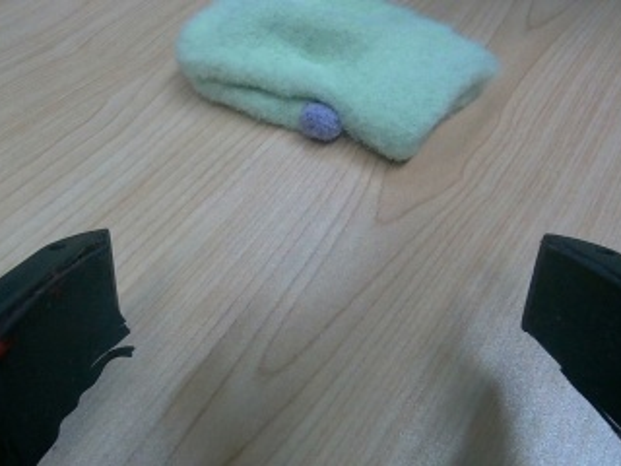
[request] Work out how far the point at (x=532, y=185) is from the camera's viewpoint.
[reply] 14.2 cm.
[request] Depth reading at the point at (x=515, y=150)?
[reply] 15.1 cm.
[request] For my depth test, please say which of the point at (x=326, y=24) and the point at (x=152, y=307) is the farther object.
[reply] The point at (x=326, y=24).
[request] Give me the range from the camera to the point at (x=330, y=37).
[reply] 15.6 cm.
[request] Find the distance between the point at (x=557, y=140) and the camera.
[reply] 15.3 cm.
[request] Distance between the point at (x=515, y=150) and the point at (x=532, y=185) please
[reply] 1.6 cm.
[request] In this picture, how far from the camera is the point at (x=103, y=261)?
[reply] 8.2 cm.
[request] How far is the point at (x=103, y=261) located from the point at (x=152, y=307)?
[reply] 4.2 cm.
